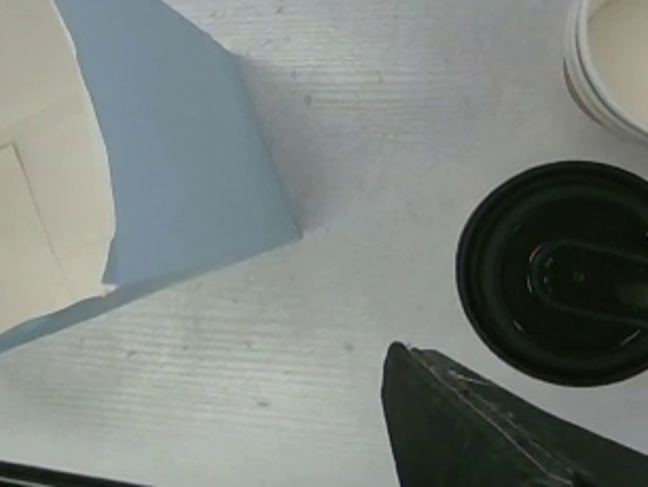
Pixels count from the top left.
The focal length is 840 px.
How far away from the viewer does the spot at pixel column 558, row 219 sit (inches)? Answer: 13.3 inches.
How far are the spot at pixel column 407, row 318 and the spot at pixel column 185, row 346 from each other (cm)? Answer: 12.2 centimeters.
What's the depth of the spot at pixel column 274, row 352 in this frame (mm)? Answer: 461 millimeters.
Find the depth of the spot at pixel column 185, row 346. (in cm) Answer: 46.6 centimeters.
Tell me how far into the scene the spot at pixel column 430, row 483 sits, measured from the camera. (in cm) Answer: 12.2 centimeters.
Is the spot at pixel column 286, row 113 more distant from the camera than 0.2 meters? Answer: Yes.
